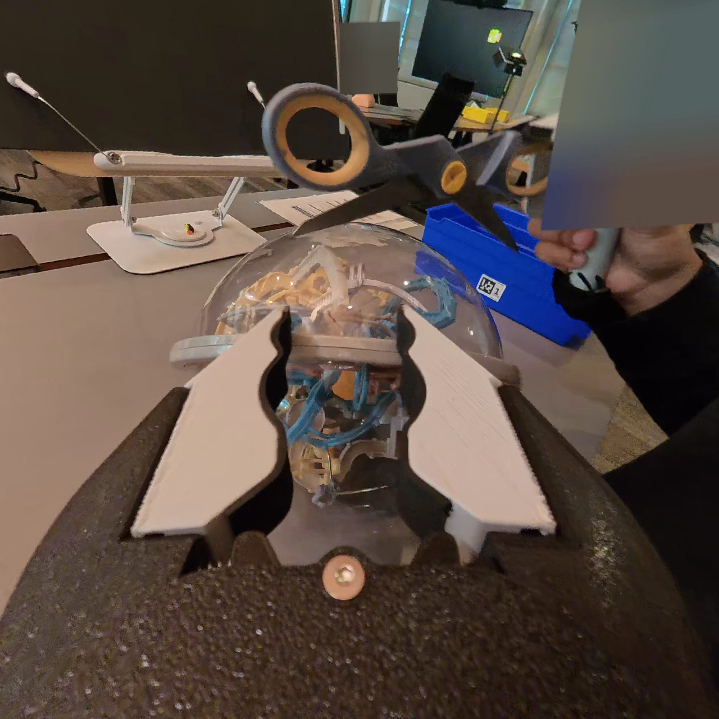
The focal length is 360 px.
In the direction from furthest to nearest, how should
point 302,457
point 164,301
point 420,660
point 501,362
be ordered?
point 164,301, point 302,457, point 501,362, point 420,660

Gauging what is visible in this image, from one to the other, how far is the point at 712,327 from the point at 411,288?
0.912ft

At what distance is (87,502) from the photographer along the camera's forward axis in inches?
2.55

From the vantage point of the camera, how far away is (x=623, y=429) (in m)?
1.635

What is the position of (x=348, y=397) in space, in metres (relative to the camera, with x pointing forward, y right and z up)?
(0.160, -0.005, -0.016)

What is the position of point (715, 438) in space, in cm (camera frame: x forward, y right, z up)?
(24.6, 22.9, -5.0)

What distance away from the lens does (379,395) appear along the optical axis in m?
0.162

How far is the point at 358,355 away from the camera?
138 mm

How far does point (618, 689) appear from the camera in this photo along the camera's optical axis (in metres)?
0.045

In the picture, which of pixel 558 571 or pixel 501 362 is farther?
pixel 501 362

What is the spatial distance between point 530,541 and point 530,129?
23.0 centimetres

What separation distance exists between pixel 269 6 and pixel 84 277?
0.400 m

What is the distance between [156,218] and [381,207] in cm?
51.0

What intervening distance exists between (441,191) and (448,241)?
14.84 inches

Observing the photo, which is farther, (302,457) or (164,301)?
(164,301)

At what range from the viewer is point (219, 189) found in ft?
8.843

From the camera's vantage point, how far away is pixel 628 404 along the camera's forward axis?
180.0cm

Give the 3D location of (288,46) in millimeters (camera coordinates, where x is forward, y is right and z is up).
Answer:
(449, -93, 406)

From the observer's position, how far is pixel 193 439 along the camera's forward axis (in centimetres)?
7.7

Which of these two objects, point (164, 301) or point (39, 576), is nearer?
point (39, 576)

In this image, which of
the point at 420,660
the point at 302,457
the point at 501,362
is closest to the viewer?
the point at 420,660

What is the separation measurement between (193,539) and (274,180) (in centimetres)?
347.7

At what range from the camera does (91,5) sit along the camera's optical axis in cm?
32.4
